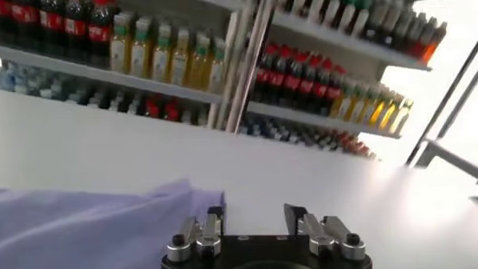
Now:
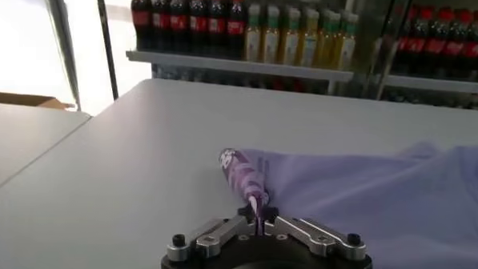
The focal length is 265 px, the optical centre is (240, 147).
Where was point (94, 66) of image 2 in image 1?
out of view
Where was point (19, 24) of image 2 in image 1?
out of view
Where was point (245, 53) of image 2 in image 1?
[109, 62]
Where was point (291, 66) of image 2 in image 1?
[162, 83]
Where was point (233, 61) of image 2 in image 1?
[94, 68]
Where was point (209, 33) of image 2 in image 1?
[66, 34]
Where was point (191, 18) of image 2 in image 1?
[42, 13]
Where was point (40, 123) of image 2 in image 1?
out of view
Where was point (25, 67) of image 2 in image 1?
out of view
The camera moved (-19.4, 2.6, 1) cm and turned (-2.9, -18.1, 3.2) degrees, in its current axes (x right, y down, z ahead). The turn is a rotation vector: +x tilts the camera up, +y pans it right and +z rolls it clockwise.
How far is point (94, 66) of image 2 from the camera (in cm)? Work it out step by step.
In image 1: out of view, so can't triangulate
Depth ~ 175.0 cm
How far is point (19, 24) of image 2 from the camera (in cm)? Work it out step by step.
In image 1: out of view, so can't triangulate
Depth ~ 163.5 cm
